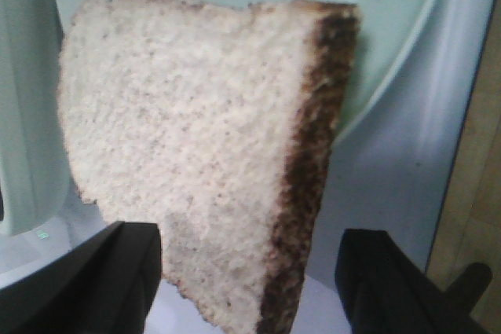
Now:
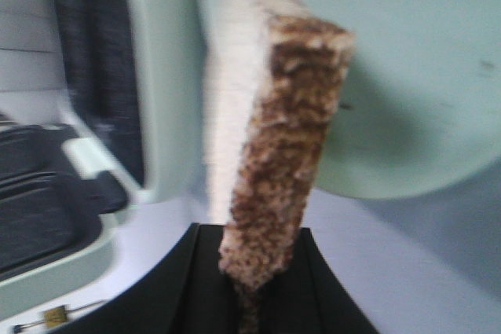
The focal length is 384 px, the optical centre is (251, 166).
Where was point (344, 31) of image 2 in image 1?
moved
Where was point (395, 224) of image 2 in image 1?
hidden
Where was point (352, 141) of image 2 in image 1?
hidden
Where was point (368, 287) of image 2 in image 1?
hidden
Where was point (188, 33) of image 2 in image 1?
[35, 28]
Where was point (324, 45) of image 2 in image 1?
moved
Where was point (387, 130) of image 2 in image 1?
hidden
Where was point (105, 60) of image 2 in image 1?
out of view
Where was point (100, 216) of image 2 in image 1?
out of view
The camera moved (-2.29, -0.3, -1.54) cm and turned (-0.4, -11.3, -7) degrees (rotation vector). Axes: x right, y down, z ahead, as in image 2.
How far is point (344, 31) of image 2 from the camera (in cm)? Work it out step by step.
Match in image 1: it moved, so can't triangulate
Estimated depth ≈ 6.7 cm
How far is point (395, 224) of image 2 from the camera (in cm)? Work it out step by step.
Match in image 1: hidden, so can't triangulate
Estimated depth ≈ 16.7 cm
